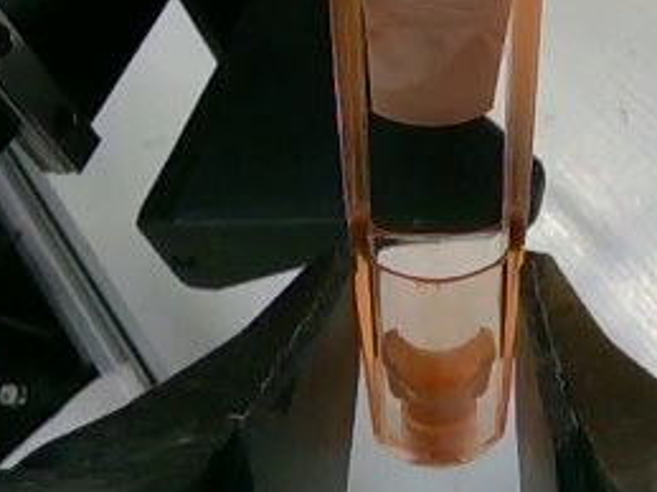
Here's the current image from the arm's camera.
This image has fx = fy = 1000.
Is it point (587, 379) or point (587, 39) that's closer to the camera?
Point (587, 379).

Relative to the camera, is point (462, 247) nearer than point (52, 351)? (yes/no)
Yes.

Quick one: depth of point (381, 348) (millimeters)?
147 mm.

